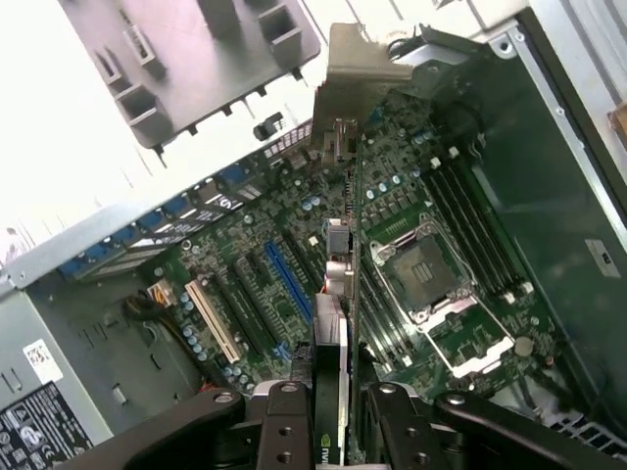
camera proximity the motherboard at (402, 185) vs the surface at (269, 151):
The surface at (269, 151).
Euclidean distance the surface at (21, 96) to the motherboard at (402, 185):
390 mm.
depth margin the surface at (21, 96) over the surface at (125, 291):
50 mm.
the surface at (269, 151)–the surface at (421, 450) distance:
271 mm.
